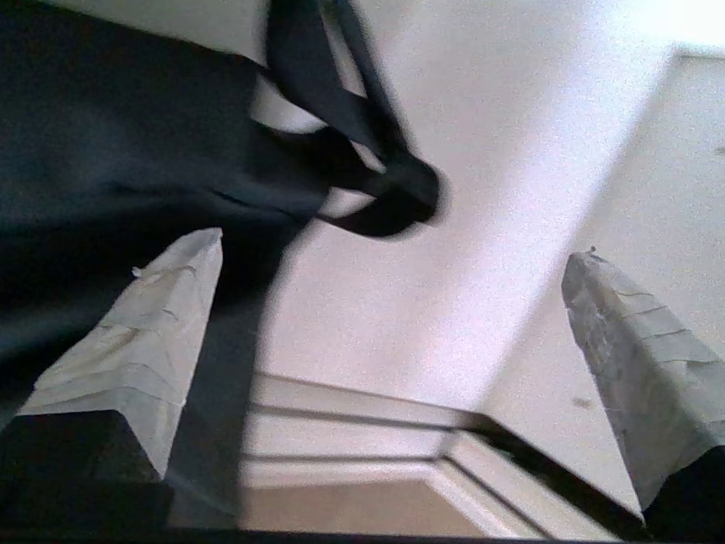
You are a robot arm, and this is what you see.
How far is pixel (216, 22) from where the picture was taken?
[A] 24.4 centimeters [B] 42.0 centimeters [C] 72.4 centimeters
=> A
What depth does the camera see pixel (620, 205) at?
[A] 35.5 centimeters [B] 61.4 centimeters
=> B
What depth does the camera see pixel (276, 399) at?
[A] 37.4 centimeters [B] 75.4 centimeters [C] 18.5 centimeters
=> A
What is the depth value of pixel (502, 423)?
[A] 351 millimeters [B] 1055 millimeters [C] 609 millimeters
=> C
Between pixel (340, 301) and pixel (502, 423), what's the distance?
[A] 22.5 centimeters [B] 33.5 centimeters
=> B
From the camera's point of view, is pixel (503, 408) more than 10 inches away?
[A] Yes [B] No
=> A
